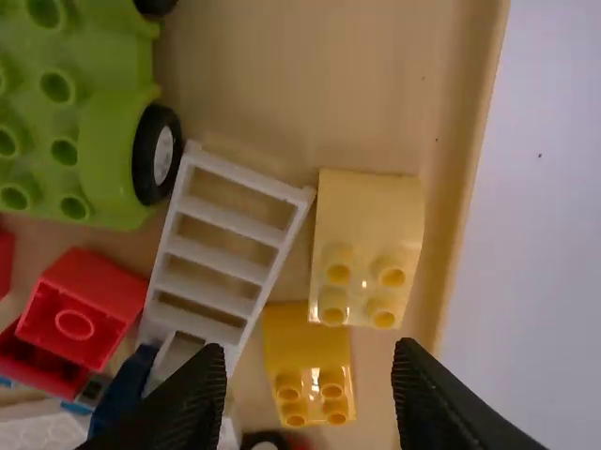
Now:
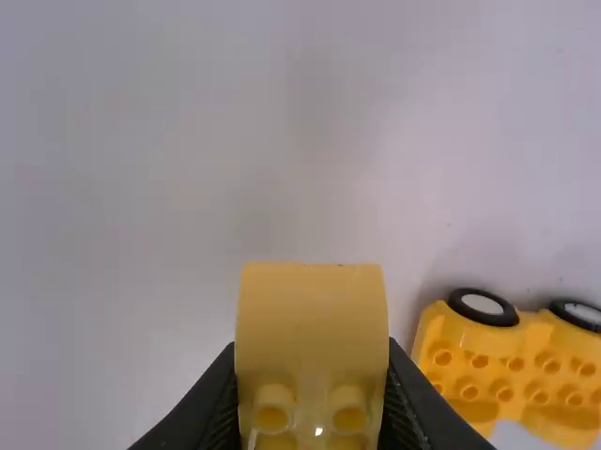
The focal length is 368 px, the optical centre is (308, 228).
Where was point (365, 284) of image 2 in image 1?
moved
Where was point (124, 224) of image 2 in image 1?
out of view
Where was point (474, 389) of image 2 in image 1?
out of view
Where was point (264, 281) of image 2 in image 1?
moved
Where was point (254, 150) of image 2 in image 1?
out of view
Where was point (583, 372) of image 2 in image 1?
out of view
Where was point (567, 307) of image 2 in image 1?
out of view
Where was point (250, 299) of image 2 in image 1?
moved
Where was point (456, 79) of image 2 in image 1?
out of view
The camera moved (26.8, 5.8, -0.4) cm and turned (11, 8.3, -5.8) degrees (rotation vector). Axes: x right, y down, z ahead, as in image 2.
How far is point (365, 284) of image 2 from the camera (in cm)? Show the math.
In image 1: it moved, so can't triangulate
Depth by eye ~ 8.5 cm
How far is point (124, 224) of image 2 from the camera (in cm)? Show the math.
In image 1: out of view, so can't triangulate
Depth by eye ~ 15.4 cm
